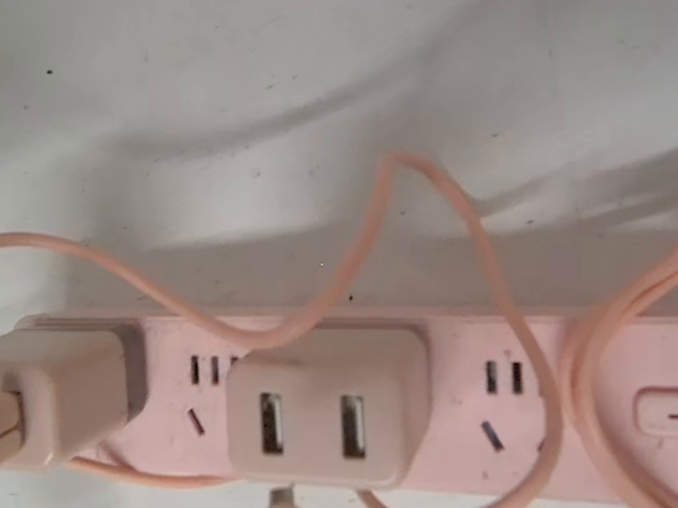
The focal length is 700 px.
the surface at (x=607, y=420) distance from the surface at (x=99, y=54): 0.19 m
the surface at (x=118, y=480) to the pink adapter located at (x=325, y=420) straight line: 0.13 m
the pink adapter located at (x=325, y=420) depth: 0.15 m
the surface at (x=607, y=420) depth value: 0.18 m
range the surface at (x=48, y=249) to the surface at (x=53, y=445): 0.10 m
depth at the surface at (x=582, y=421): 0.18 m
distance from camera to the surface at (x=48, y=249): 0.25 m
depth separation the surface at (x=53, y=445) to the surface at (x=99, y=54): 0.07 m
